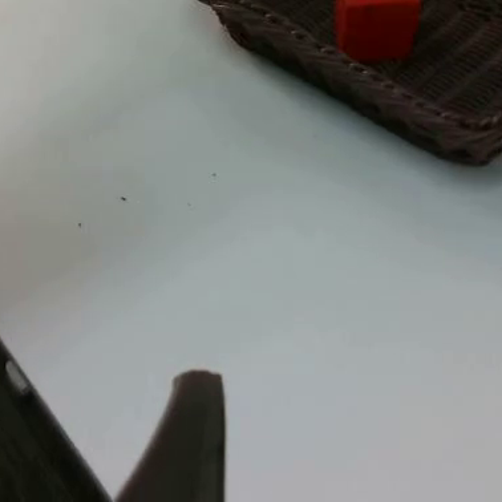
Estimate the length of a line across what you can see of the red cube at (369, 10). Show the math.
Real size: about 5.5 cm
Opposite edges: (336, 10), (420, 10)
Size in pixels = 420 - 336 = 84 px
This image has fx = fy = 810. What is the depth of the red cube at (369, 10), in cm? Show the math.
Distance = focal length * real size / size in pixels = 810 * 5.5 / 84 = 53.0 cm
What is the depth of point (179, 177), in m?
0.541
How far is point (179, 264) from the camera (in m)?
0.492
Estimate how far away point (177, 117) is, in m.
0.580
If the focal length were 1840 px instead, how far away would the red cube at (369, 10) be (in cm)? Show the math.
Distance = focal length * real size / size in pixels = 1840 * 5.5 / 84 = 120.5 cm
